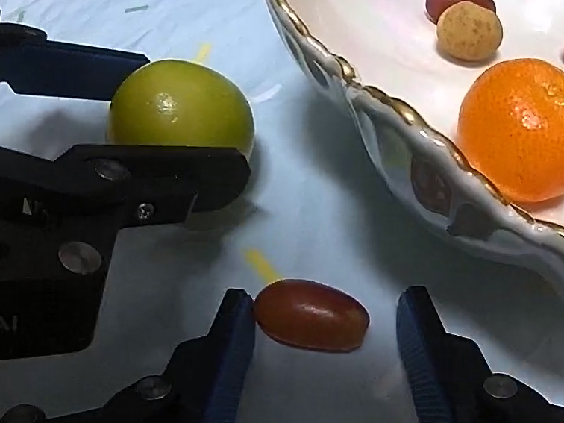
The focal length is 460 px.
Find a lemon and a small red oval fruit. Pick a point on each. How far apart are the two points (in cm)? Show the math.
Lemon: at (174, 101), depth ≈ 12.4 cm
Small red oval fruit: at (303, 313), depth ≈ 11.6 cm
Difference across the image ≈ 6.8 cm
Depth difference = 12.4 - 11.6 = 0.8 cm
Total distance = √(difference across the image² + depth difference²) = √(6.8² + 0.8²) = 6.8 cm
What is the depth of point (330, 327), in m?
0.114
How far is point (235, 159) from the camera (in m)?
0.123
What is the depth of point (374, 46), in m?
0.170
